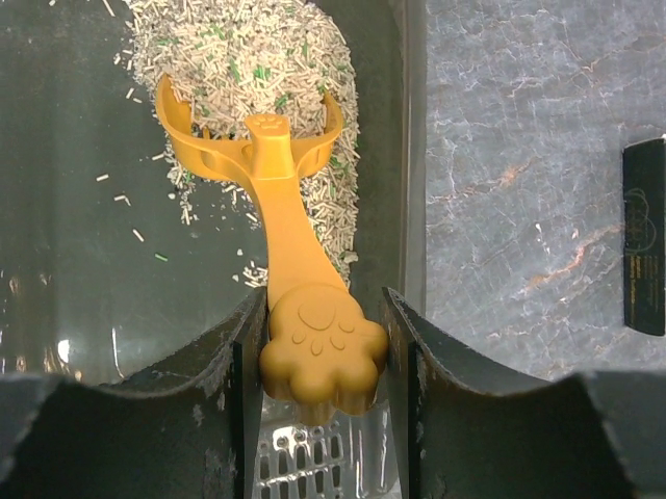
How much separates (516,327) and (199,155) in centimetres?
30.8

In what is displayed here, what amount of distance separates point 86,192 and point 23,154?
0.038m

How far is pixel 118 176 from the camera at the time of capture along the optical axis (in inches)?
9.83

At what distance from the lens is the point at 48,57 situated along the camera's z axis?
237mm

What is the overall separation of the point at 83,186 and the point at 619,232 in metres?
0.474

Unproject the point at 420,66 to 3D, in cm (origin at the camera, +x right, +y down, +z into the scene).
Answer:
(4.6, -9.4, 20.7)

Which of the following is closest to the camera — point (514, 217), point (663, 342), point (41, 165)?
point (41, 165)

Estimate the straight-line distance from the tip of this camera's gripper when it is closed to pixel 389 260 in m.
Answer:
0.129

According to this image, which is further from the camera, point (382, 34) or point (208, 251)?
point (208, 251)

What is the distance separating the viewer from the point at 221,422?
7.9 centimetres

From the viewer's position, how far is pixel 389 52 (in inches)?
9.55

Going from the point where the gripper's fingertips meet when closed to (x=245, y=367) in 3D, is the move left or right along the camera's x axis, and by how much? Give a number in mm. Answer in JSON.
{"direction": "left", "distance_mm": 19}

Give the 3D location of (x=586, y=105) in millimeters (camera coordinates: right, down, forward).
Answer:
(249, -141, 393)

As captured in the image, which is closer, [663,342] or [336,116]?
[336,116]

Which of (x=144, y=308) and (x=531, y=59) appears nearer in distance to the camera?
(x=144, y=308)

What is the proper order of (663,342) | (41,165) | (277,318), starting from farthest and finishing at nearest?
(663,342) → (41,165) → (277,318)

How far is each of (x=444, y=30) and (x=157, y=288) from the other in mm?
302

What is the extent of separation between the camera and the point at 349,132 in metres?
0.290

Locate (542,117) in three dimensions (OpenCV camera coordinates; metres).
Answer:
(0.196, -0.122, 0.373)

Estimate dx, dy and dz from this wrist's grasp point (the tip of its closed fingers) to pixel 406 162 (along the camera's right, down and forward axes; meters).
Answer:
(0.042, -0.065, 0.067)

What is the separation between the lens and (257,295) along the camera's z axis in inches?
5.45

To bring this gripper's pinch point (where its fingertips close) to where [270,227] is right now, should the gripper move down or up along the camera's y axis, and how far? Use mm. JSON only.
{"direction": "up", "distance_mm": 27}

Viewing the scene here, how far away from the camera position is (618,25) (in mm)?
408

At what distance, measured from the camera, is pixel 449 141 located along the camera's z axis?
0.337m

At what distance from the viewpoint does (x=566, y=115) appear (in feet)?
1.259

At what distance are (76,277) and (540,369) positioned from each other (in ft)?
1.257

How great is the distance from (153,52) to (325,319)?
22.3 cm
